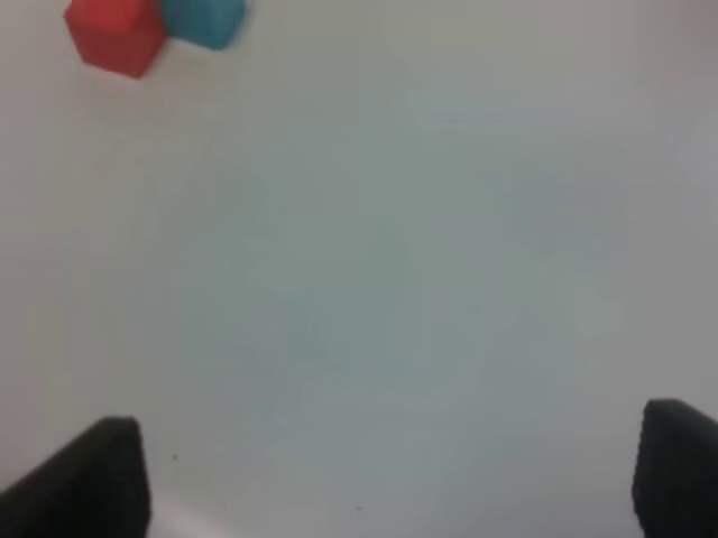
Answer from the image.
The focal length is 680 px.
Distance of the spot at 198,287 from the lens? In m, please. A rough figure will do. about 0.37 meters
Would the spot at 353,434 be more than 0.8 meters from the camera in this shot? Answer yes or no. no
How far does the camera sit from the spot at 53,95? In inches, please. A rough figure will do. about 17 inches
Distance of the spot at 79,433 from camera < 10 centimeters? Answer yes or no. no
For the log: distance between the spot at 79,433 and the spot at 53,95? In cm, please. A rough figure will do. about 21 centimeters
